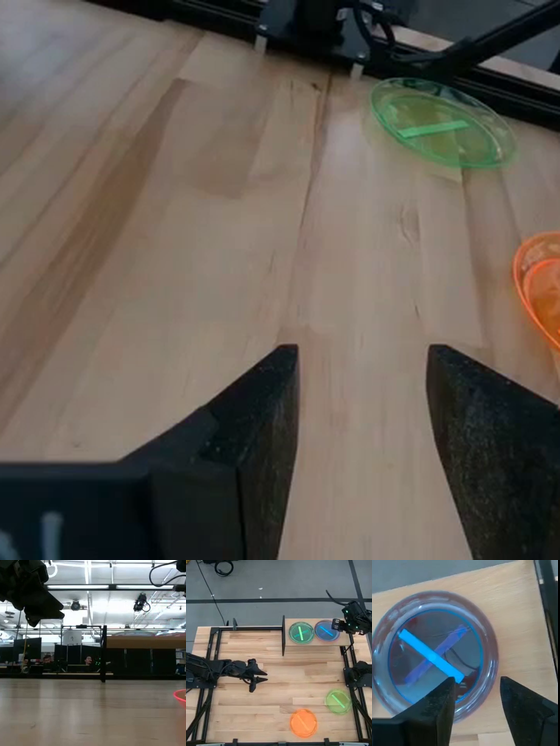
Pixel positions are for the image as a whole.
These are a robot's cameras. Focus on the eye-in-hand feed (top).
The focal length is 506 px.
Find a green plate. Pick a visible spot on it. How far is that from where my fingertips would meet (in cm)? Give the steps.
Where the fingertips would meet: at (371, 373), depth ≈ 11.0 cm
Green plate: at (442, 122), depth ≈ 52.7 cm
Ahead = object depth − fingertip depth = 52.7 − 11.0 = 41.7 cm
Right of the fingertips ≈ 11.3 cm
Down from the fingertips ≈ -19.0 cm
Total distance = √(ahead² + right² + down²) = √(41.7² + 11.3² + (-19.0)²) = 47.2 cm
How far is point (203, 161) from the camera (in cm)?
38.8
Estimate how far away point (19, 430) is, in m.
0.227
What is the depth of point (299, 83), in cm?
51.2
